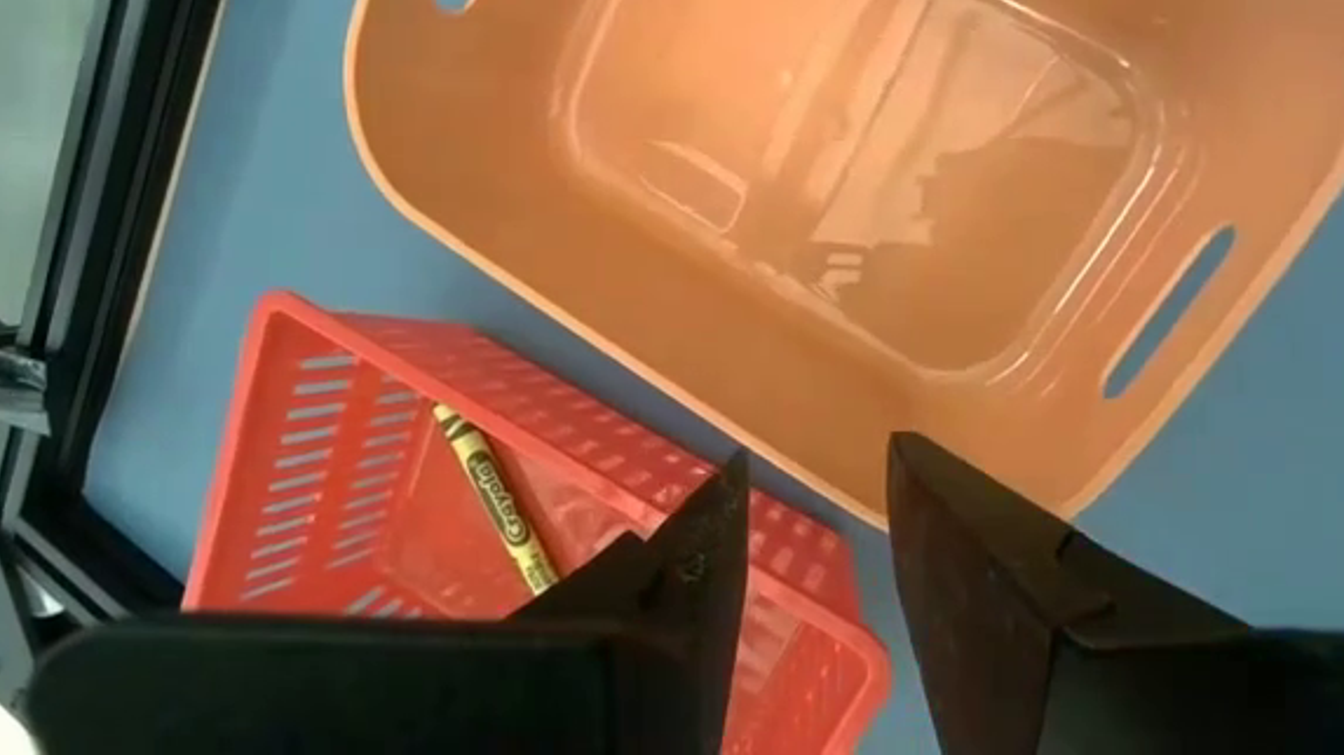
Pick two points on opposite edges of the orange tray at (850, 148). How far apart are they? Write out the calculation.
True size ≈ 14.7 cm
Edge pixels: (409, 218), (1321, 218)
Apparent size = 1321 - 409 = 912 px
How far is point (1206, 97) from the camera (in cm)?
14.2
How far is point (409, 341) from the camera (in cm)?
18.0
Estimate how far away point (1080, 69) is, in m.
0.158
